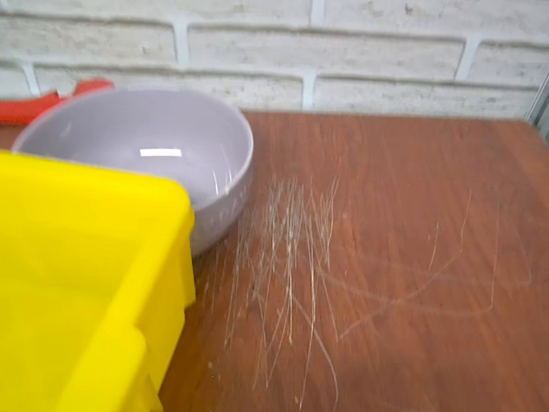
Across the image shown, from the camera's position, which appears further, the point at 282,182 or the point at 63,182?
the point at 282,182

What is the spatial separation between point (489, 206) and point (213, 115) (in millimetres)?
248

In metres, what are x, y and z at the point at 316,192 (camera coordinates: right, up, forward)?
(0.037, 0.009, 0.357)

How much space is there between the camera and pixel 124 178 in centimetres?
20.8

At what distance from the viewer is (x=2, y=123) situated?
406 millimetres

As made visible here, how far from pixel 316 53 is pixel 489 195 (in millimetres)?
231

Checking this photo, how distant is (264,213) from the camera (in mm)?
336

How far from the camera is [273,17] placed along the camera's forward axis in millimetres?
437

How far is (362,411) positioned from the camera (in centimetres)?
22.1

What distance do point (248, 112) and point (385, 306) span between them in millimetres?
256

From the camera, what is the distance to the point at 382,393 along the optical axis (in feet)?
0.749

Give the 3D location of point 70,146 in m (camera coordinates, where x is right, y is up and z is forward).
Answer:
(-0.153, 0.040, 0.312)

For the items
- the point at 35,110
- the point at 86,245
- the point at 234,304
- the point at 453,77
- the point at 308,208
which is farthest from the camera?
the point at 453,77

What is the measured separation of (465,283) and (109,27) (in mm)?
418

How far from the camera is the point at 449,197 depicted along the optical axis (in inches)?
14.07

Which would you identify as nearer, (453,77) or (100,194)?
(100,194)

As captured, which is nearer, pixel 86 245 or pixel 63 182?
pixel 63 182

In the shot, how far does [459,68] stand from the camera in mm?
463

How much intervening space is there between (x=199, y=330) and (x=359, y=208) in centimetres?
16.6

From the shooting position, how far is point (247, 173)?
0.268 metres

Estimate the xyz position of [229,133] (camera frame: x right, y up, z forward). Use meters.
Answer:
(-0.036, 0.052, 0.324)

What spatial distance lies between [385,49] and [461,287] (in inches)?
10.73

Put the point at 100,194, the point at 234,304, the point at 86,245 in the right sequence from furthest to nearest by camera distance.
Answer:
the point at 234,304 → the point at 86,245 → the point at 100,194
